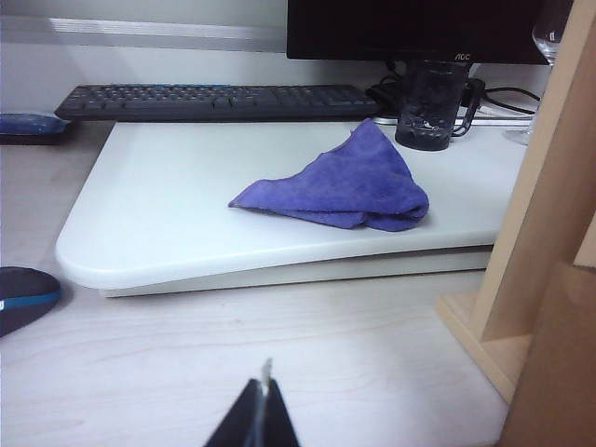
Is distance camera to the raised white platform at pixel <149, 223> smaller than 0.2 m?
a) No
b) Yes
a) No
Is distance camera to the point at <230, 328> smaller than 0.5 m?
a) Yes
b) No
a) Yes
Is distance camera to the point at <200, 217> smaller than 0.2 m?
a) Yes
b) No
b) No
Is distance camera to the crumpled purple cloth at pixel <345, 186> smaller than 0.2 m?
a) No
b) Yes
a) No
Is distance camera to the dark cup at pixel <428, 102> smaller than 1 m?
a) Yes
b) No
a) Yes
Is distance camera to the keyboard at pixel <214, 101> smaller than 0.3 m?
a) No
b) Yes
a) No
